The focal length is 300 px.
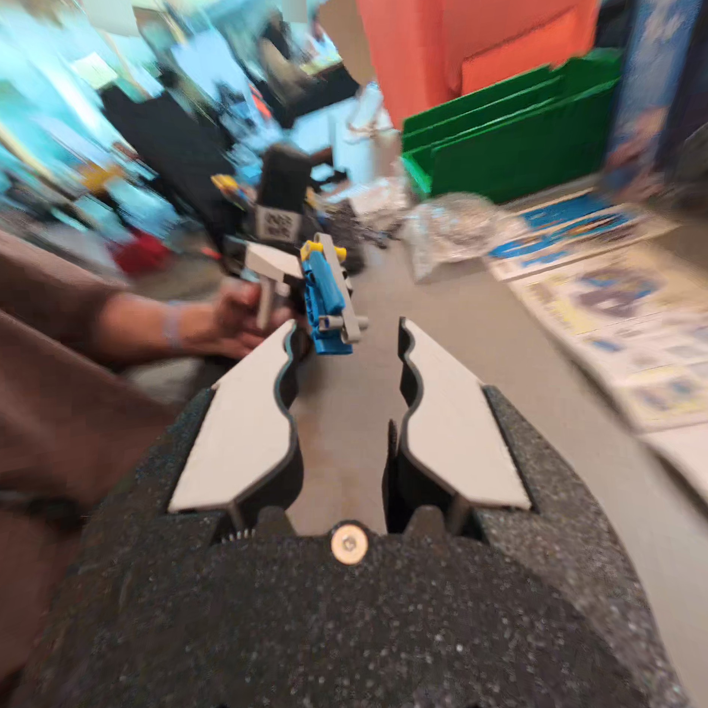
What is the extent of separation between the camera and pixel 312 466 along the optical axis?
25.5 cm

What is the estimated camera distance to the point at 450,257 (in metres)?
0.347

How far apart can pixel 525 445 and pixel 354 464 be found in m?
0.188

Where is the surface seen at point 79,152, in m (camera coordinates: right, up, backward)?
(-2.494, 1.830, -2.706)

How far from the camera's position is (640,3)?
273 mm

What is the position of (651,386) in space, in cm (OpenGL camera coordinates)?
(19.8, -2.2, -20.1)

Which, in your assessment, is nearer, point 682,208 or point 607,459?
point 607,459

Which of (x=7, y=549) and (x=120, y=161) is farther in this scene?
(x=120, y=161)

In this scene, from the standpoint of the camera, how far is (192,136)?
1128 mm

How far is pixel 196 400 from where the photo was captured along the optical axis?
0.286 feet

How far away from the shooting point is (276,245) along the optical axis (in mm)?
267

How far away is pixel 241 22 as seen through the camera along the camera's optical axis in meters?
3.711

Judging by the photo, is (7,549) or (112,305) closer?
(7,549)

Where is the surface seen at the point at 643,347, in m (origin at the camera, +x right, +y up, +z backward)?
(0.210, 0.004, -0.219)

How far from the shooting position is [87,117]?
3.757 meters

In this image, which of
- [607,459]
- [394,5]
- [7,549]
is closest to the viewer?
[607,459]

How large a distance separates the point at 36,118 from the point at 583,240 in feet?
19.805

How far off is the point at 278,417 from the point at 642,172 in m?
0.486

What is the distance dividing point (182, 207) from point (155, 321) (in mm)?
3761

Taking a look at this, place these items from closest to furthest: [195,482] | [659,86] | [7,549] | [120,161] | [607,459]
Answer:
[195,482], [607,459], [7,549], [659,86], [120,161]

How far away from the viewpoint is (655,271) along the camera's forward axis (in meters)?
0.277

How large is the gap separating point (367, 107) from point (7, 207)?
2937 millimetres

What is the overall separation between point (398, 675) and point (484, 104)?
0.699 m
